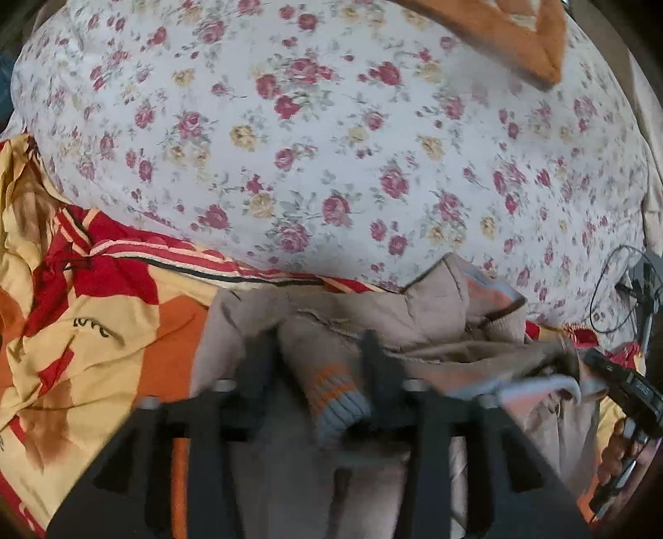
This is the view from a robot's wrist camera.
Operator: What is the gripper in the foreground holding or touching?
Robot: It appears to have a bunched-up part of the greyish-beige garment, with an orange-striped ribbed end, between its jaws.
Operator: Let me know the depth of the point at (112, 168). Use millimeters. Answer in JSON.
Robot: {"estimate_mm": 188}
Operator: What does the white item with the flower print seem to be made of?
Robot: Fabric
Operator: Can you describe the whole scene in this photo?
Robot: A black gripper reaches in from the bottom over a crumpled greyish-beige garment. Beneath it is a yellow, red and orange patterned cloth, and behind it is a large white surface with a floral print. On the right, a hand holds a black device.
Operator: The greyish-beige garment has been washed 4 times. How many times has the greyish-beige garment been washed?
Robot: The greyish-beige garment has been washed 4 times.
Operator: Is it the point at (386, 431) or the beige jacket @ (373, 314) that's farther from the camera? Answer in JSON.
Robot: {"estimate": "beige jacket @ (373, 314)"}
